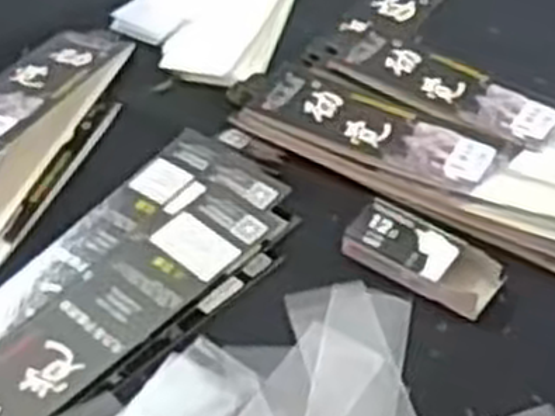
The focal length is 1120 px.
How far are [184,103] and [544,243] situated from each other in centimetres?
22.0

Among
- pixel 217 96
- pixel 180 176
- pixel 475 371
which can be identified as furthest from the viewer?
pixel 217 96

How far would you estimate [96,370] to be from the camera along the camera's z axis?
513mm

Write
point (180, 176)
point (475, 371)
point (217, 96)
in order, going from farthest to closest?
point (217, 96) > point (180, 176) > point (475, 371)

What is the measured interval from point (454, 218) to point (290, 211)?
0.09 meters

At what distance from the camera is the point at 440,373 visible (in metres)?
0.52

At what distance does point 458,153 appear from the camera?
22.83 inches

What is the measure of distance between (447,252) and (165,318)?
140 mm

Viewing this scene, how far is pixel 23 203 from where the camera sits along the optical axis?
23.05 inches

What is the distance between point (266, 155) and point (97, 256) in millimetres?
112

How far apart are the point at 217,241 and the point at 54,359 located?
0.10m

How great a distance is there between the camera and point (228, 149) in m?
0.60

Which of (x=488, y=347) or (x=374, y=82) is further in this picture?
(x=374, y=82)

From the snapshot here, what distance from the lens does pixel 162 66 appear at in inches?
25.68

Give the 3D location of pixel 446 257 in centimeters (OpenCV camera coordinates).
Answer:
(8.2, 2.4, 54.6)

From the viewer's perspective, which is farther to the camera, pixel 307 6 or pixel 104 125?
pixel 307 6

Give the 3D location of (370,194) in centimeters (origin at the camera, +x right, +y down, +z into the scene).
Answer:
(4.8, -0.7, 57.8)

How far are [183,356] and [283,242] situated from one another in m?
0.08

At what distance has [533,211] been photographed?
1.810 ft

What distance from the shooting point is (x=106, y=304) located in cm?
53.2

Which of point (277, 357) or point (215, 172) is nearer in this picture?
point (277, 357)

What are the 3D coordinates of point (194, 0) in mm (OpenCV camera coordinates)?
(-52, -129, 694)

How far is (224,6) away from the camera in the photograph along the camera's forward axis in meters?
0.69
